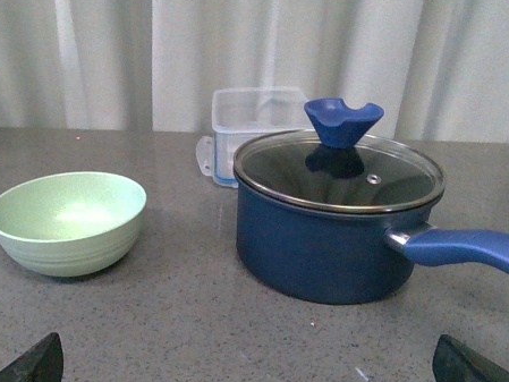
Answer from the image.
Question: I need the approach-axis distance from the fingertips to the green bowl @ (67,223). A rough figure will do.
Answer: 0.32 m

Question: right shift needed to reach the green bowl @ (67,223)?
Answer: no

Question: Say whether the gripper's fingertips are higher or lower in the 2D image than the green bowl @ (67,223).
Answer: lower

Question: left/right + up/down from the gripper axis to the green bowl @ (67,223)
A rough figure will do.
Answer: left 0.14 m and down 0.14 m

